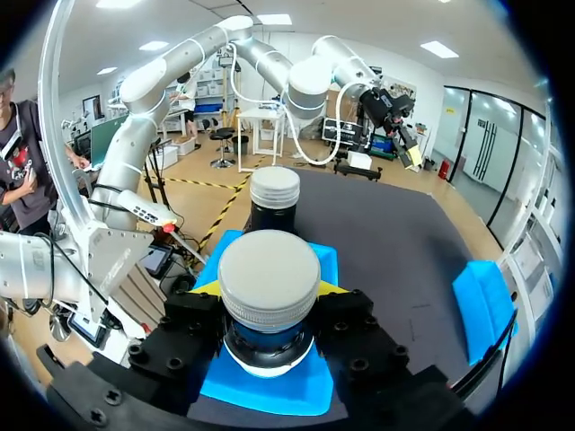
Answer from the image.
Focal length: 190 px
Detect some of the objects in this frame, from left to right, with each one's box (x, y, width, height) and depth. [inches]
1. white box: [146, 145, 32, 25]; 92.8 in
2. white box: [172, 139, 24, 18]; 107.2 in
3. white box: [199, 70, 14, 11]; 126.3 in
4. black stool: [209, 129, 27, 40]; 89.9 in
5. white table: [237, 108, 48, 64]; 77.7 in
6. white box: [261, 128, 13, 13]; 127.3 in
7. white box: [347, 151, 25, 19]; 92.3 in

